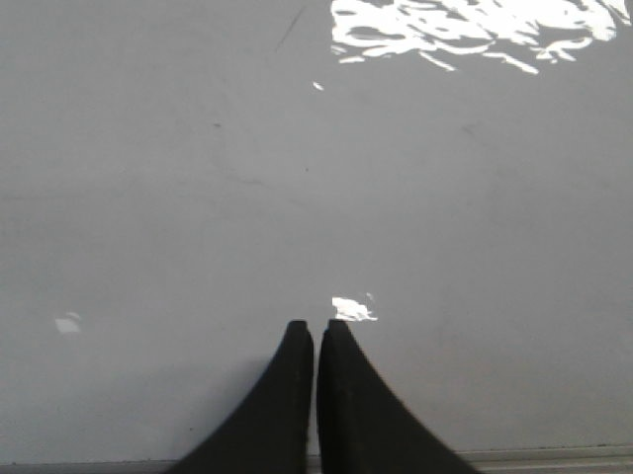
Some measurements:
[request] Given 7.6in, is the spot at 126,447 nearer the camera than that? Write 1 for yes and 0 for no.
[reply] 1
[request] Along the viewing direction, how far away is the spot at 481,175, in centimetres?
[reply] 15.2cm.
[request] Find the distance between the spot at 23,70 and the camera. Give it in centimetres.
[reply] About 15.0cm.
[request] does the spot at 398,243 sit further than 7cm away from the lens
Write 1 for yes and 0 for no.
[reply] 1
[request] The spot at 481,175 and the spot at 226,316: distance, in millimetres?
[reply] Looks like 89mm.
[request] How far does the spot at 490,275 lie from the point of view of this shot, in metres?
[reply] That's 0.149m.
